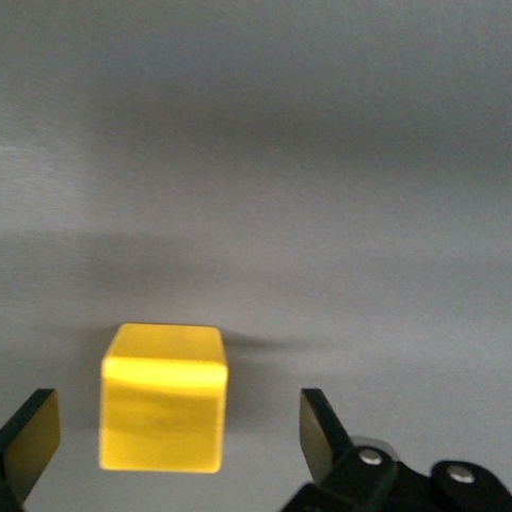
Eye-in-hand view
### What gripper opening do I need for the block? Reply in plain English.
Side to side, the width of the block is about 5.0 cm.

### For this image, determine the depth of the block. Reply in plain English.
The block has a depth from the camera of 16.3 cm.

